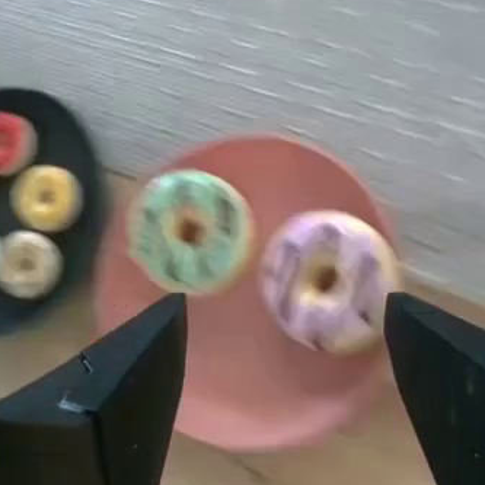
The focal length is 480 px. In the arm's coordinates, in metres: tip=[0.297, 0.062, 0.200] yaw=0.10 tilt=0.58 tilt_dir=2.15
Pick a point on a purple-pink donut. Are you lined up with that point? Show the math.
Purple-pink donut: at (325, 278)
Going straight down, the gripper lands at: (355, 315)
Error right in the picture ≈ -0.018 m
Error up in the picture ≈ 0.022 m
Picture right, in the arm's axes = (cos(yaw), sin(yaw)) = (cos(0.10), sin(0.10)) = (0.995, 0.100)
Picture up, in the arm's axes = (-sin(yaw), cos(yaw)) = (-0.100, 0.995)
Move = error right × picture right + error up × picture up = -0.018 × (0.995, 0.100) + 0.022 × (-0.100, 0.995) = (-0.020, 0.020) m
New position = tip + move = (0.297, 0.062) + (-0.020, 0.020) = (0.277, 0.082) m
Length of the move = √((-0.020)² + 0.020²) = 0.028 m
Lined up (within 0.02 m)? 0.028 ≥ 0.02, so no
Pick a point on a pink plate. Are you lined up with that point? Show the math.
Pink plate: at (226, 372)
Going straight down, the gripper lands at: (355, 315)
Error right in the picture ≈ -0.088 m
Error up in the picture ≈ -0.037 m
Picture right, in the arm's axes = (cos(yaw), sin(yaw)) = (cos(0.10), sin(0.10)) = (0.995, 0.100)
Picture up, in the arm's axes = (-sin(yaw), cos(yaw)) = (-0.100, 0.995)
Move = error right × picture right + error up × picture up = -0.088 × (0.995, 0.100) + (-0.037) × (-0.100, 0.995) = (-0.084, -0.046) m
New position = tip + move = (0.297, 0.062) + (-0.084, -0.046) = (0.213, 0.016) m
Length of the move = √((-0.084)² + (-0.046)²) = 0.096 m
Lined up (within 0.02 m)? 0.096 ≥ 0.02, so no
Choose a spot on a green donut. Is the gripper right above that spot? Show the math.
Green donut: at (191, 230)
Going straight down, the gripper lands at: (355, 315)
Error right in the picture ≈ -0.105 m
Error up in the picture ≈ 0.055 m
Picture right, in the arm's axes = (cos(yaw), sin(yaw)) = (cos(0.10), sin(0.10)) = (0.995, 0.100)
Picture up, in the arm's axes = (-sin(yaw), cos(yaw)) = (-0.100, 0.995)
Move = error right × picture right + error up × picture up = -0.105 × (0.995, 0.100) + 0.055 × (-0.100, 0.995) = (-0.110, 0.044) m
New position = tip + move = (0.297, 0.062) + (-0.110, 0.044) = (0.187, 0.106) m
Length of the move = √((-0.110)² + 0.044²) = 0.118 m
Lined up (within 0.02 m)? 0.118 ≥ 0.02, so no
